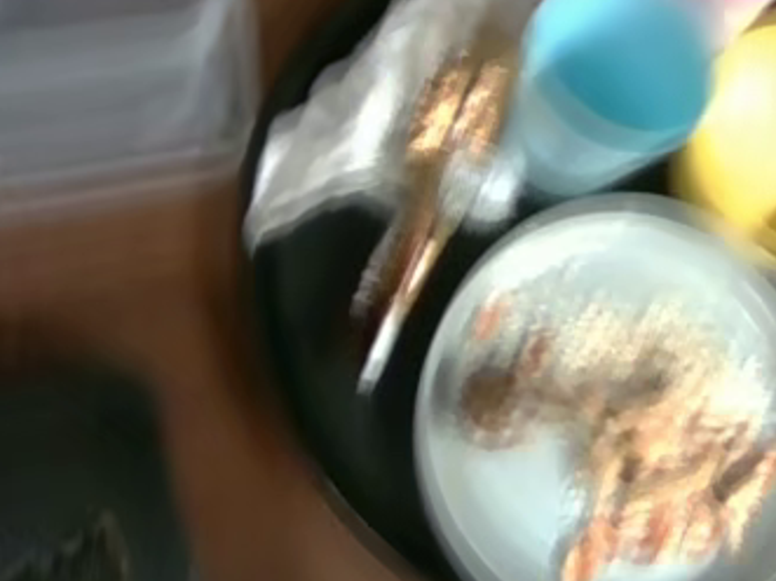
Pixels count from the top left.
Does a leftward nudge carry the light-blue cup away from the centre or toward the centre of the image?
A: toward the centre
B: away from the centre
A: toward the centre
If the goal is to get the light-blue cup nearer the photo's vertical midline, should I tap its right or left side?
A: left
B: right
B: right
